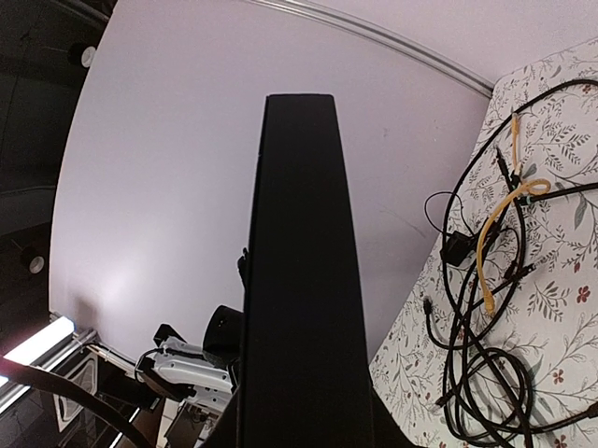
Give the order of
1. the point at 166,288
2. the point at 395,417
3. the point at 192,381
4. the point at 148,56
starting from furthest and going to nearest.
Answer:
the point at 166,288, the point at 148,56, the point at 395,417, the point at 192,381

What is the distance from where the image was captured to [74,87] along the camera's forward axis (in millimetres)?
2137

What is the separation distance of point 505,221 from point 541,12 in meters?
0.306

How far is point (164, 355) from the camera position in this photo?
0.407 meters

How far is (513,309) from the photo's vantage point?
0.304 m

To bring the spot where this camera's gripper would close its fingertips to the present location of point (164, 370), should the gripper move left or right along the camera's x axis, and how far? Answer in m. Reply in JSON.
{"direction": "left", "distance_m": 0.195}

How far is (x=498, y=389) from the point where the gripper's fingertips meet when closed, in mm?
302

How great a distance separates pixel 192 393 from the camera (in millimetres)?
453

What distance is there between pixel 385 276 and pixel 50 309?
101.6 cm

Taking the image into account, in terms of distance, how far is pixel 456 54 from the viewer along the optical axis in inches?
21.28

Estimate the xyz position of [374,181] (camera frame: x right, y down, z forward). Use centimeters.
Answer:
(15.3, -8.4, 64.7)

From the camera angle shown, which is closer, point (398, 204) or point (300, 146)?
point (300, 146)

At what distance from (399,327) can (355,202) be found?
0.903 feet

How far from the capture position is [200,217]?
685 mm

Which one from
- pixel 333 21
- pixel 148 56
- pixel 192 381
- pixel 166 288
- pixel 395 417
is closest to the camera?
pixel 192 381

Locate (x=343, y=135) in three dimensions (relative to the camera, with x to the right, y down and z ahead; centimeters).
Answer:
(8.8, -17.7, 63.2)

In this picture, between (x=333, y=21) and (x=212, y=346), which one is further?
(x=333, y=21)

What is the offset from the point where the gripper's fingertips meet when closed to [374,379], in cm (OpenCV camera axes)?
(15.4, 27.8, 50.9)

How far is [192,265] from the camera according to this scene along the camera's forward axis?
2.331 ft

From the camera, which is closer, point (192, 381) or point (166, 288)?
point (192, 381)

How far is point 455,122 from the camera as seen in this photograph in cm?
60.8

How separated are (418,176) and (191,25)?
23.88 inches

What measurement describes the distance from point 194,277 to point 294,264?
0.701 m

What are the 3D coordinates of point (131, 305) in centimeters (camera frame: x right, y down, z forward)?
(-45.1, 22.3, 75.0)

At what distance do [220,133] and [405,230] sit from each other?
44.8cm

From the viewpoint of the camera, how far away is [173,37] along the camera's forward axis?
1.979ft

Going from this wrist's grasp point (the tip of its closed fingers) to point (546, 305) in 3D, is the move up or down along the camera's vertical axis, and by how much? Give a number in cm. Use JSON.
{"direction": "down", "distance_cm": 3.4}
